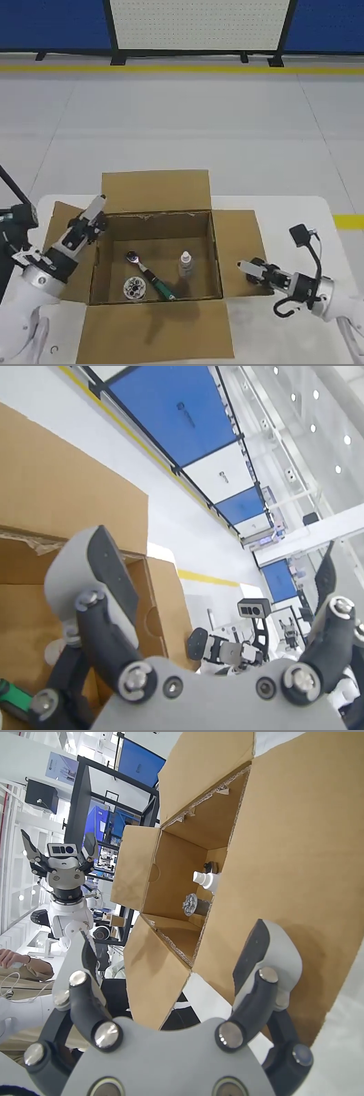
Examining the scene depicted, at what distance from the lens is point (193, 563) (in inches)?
111.42

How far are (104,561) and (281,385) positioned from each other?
27.120 feet

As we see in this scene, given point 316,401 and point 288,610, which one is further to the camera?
point 316,401

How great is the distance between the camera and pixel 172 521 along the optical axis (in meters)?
2.693

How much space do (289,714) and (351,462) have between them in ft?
21.855

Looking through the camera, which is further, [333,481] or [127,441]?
[333,481]

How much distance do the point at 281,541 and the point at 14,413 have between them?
21.108 ft

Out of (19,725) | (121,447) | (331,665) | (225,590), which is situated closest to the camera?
(331,665)

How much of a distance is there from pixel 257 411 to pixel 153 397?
5.246 metres

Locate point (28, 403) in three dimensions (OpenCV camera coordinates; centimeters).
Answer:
(-92.7, -86.4, 136.2)

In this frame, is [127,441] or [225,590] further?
[225,590]

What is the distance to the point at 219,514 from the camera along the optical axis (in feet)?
15.649

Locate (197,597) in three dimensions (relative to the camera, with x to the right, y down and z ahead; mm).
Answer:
(174, 554, 2520)

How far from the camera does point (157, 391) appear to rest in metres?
2.134

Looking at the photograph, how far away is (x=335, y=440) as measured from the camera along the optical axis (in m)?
4.922

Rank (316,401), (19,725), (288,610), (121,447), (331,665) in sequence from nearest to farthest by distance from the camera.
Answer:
1. (331,665)
2. (19,725)
3. (121,447)
4. (288,610)
5. (316,401)

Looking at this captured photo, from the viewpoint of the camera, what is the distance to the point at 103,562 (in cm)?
9.9

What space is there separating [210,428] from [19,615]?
2811 millimetres

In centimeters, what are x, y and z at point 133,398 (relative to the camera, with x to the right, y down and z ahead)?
(-50.5, -151.3, 219.8)

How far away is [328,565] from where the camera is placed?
9.7 centimetres

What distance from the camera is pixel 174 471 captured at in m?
3.341

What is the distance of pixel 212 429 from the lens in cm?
262.6

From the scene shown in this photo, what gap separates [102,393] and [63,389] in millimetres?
589
